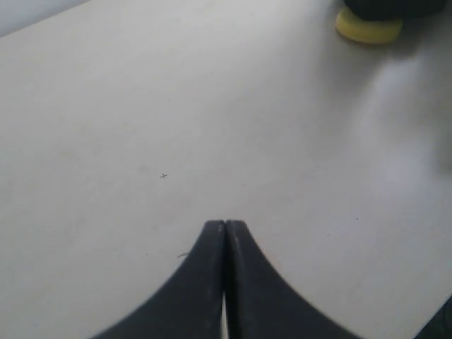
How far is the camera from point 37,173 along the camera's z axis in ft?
1.485

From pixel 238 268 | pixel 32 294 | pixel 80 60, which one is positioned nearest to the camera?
pixel 238 268

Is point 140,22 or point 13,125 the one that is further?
point 140,22

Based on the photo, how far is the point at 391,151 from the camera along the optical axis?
0.479 m

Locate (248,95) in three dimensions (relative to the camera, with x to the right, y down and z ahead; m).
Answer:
(0.036, -0.088, 0.528)

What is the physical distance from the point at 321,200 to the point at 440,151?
0.187 m

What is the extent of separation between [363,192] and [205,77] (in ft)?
0.941

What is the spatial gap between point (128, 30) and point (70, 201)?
0.318 m

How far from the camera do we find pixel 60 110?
0.507m

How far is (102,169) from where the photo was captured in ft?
1.500

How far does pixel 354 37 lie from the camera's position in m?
0.582

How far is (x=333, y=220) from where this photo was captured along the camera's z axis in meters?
0.426

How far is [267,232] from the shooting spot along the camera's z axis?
1.366 feet

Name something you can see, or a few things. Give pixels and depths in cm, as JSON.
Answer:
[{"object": "yellow bottle", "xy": [367, 27], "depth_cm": 56.8}]

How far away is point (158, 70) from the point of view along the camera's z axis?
1.811 feet

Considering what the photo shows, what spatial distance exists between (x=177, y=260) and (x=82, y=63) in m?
0.353

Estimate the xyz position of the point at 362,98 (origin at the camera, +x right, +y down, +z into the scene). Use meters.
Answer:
(0.207, -0.084, 0.528)

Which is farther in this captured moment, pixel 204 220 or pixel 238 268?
pixel 204 220
